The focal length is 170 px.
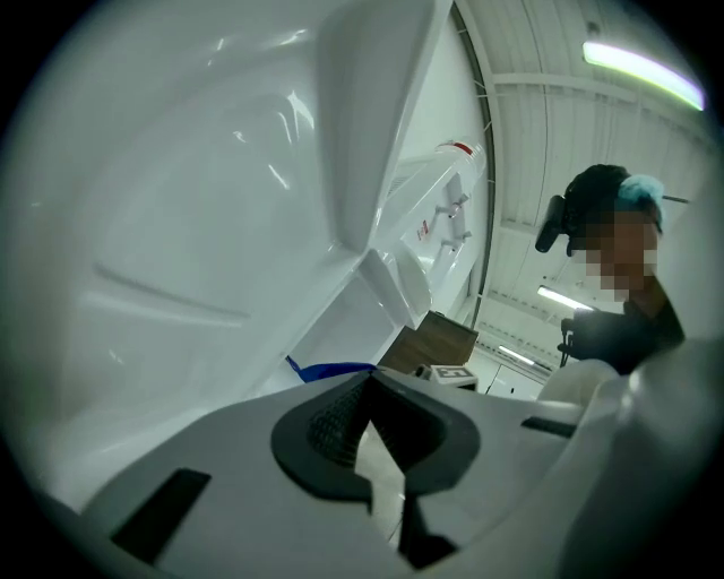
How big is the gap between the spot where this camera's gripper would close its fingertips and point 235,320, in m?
0.125

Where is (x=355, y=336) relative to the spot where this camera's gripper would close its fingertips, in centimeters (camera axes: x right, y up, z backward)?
(-3.0, -6.5, -30.2)

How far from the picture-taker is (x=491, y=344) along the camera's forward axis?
381.0 cm

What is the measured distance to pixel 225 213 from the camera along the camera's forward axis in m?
0.075

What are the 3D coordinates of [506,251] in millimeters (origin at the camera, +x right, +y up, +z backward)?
(2325, 614, -2297)

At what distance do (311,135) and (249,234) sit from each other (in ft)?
0.248

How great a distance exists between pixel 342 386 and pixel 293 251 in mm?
120

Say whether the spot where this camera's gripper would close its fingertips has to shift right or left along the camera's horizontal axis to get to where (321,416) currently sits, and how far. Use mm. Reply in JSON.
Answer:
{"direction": "left", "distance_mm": 26}

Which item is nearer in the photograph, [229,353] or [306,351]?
[229,353]

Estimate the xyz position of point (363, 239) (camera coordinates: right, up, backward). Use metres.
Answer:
(-0.001, 0.058, -0.193)

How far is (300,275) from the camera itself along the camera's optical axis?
17.7 cm

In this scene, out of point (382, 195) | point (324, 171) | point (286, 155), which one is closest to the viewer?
point (286, 155)

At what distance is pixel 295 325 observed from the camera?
0.193 meters

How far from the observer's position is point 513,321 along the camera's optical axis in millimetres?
3103

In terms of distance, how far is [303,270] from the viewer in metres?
0.179

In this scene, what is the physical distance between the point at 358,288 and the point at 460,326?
90.3 cm

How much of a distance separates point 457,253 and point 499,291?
11.682ft

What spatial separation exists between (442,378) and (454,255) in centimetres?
35.5

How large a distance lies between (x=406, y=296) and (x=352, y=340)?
0.601ft

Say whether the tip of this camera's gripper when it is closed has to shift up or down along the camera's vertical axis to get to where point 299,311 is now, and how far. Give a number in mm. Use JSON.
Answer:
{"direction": "up", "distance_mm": 27}

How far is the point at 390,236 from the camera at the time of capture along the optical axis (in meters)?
0.253

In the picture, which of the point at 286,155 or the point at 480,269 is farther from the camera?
the point at 480,269

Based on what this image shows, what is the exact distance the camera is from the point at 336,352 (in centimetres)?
40.9

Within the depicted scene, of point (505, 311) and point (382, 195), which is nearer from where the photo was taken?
point (382, 195)

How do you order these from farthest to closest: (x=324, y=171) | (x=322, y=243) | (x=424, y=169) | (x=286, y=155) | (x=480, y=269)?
(x=480, y=269) → (x=424, y=169) → (x=322, y=243) → (x=324, y=171) → (x=286, y=155)

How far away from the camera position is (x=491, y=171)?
1.601 metres

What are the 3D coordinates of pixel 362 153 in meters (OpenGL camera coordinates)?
(-0.001, 0.092, -0.098)
